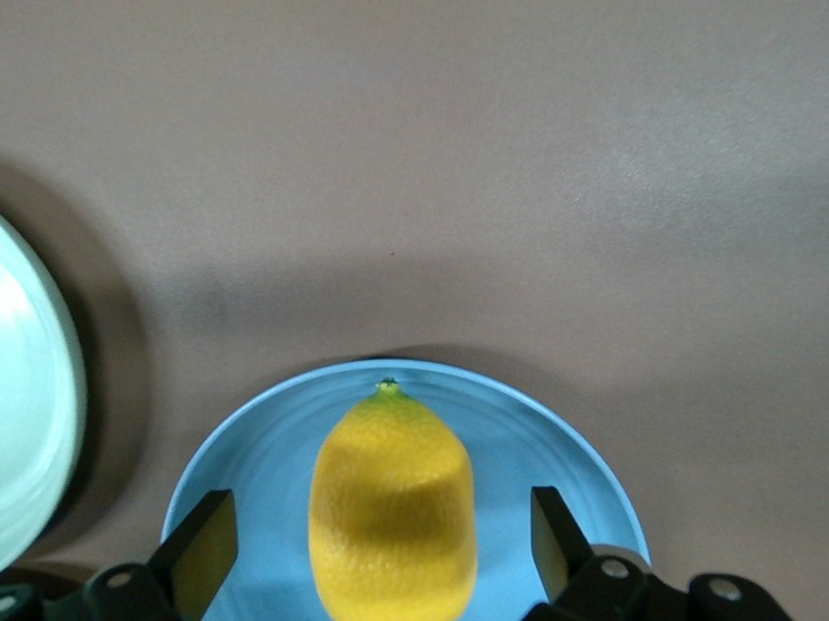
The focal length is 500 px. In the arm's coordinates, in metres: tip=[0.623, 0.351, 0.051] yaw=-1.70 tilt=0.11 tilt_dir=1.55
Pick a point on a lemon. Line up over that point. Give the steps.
Lemon: at (393, 549)
Going straight down, the gripper lands at: (384, 494)
Offset right in the image ≈ 0.004 m
Offset up in the image ≈ -0.010 m
Image right, in the arm's axes = (cos(yaw), sin(yaw)) = (cos(-1.70), sin(-1.70)) = (-0.129, -0.992)
Image up, in the arm's axes = (-sin(yaw), cos(yaw)) = (0.992, -0.129)
Move = offset right · image right + offset up · image up = 0.004 · (-0.129, -0.992) + (-0.010) · (0.992, -0.129) = (-0.010, -0.003) m
Goal = tip + move = (0.623, 0.351) + (-0.010, -0.003) = (0.613, 0.348) m
Distance to move = √((-0.010)² + (-0.003)²) = 0.010 m
Lined up before moving (within 0.02 m)? 0.010 < 0.02, so yes
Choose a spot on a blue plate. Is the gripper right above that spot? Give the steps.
Blue plate: at (261, 453)
Going straight down, the gripper lands at: (384, 494)
Offset right in the image ≈ -0.055 m
Offset up in the image ≈ 0.000 m
Image right, in the arm's axes = (cos(yaw), sin(yaw)) = (cos(-1.70), sin(-1.70)) = (-0.129, -0.992)
Image up, in the arm's axes = (-sin(yaw), cos(yaw)) = (0.992, -0.129)
Move = offset right · image right + offset up · image up = -0.055 · (-0.129, -0.992) + 0.000 · (0.992, -0.129) = (0.007, 0.055) m
Goal = tip + move = (0.623, 0.351) + (0.007, 0.055) = (0.630, 0.406) m
Distance to move = √(0.007² + 0.055²) = 0.055 m
Lined up (within 0.02 m)? 0.055 ≥ 0.02, so no
